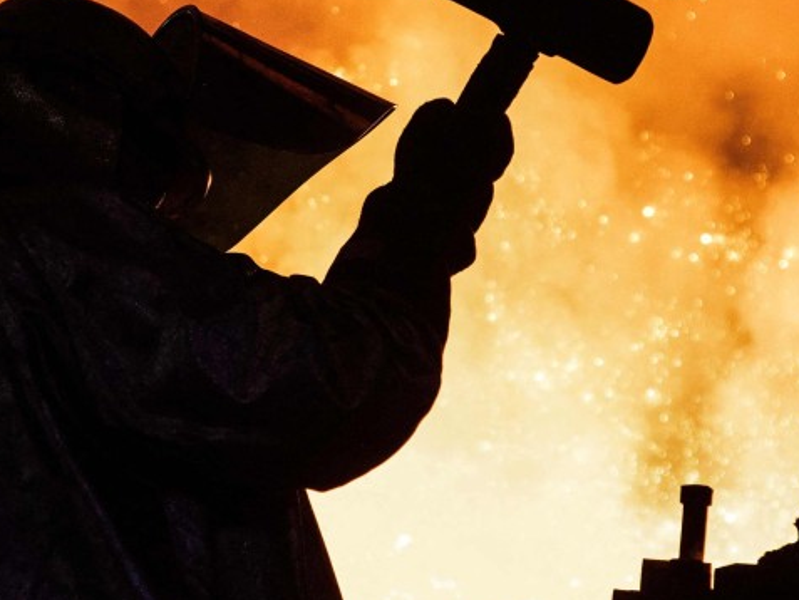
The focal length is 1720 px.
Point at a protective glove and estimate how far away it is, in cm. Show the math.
Location: (438, 186)
Edge pixels: (397, 253), (483, 111)
Apparent size = sqrt((483 - 397)^2 + (253 - 111)^2) = 166 px
Actual size ≈ 13.5 cm
Distance from the camera = focal length * actual size / apparent size = 1720 * 13.5 / 166 = 139.9 cm
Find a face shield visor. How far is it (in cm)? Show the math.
Location: (257, 121)
Edge pixels: (238, 29), (270, 213)
Apparent size = sqrt((270 - 238)^2 + (213 - 29)^2) = 187 px
Actual size ≈ 17.4 cm
Distance from the camera = focal length * actual size / apparent size = 1720 * 17.4 / 187 = 160.0 cm
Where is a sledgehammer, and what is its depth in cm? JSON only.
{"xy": [536, 14], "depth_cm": 147.9}
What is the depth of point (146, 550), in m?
1.218
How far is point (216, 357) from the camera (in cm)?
119.4
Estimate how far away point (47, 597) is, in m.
1.166
